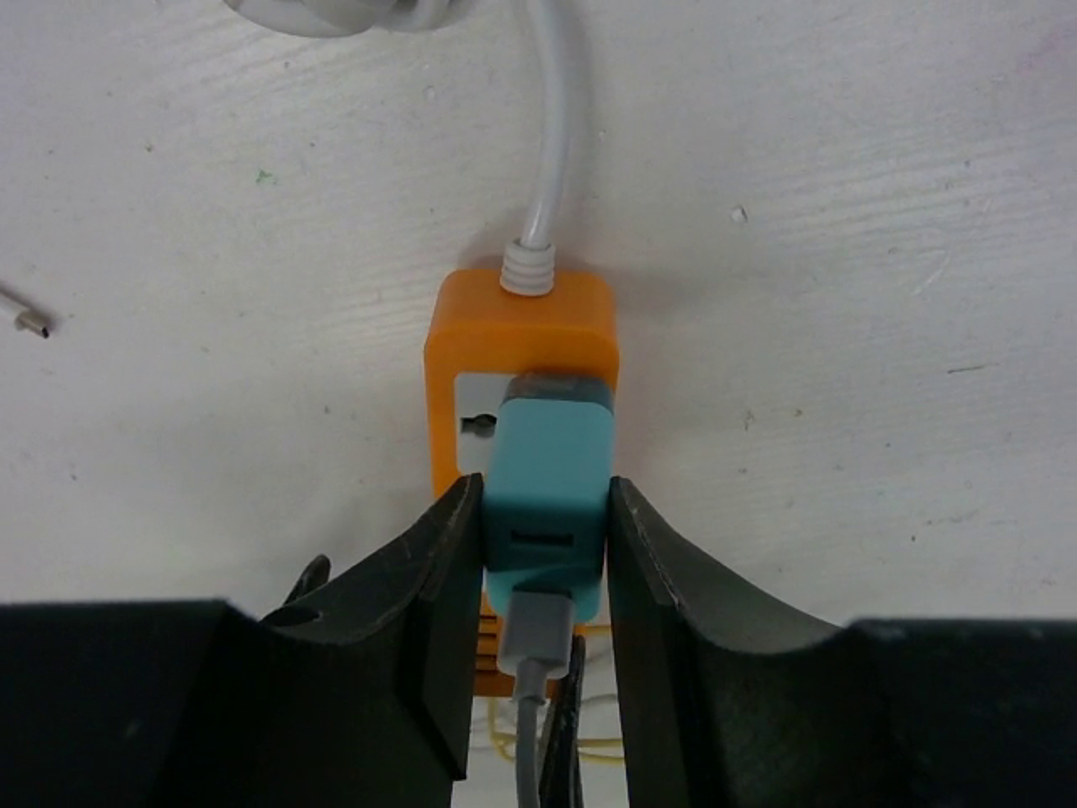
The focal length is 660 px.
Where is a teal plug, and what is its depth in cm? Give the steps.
Position in the image: (551, 463)
Opposite edges: (537, 591), (557, 378)
Size in the image = √((557 − 537)² + (591 − 378)²) = 214 px
Physical size ≈ 4.9 cm
Distance from the camera = focal length × physical size ÷ size in the image = 660 × 4.9 ÷ 214 = 15.1 cm
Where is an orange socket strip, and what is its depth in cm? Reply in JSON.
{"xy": [488, 329], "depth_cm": 15.8}
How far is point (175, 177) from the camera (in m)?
0.186
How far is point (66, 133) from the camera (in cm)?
18.3
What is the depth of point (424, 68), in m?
0.163
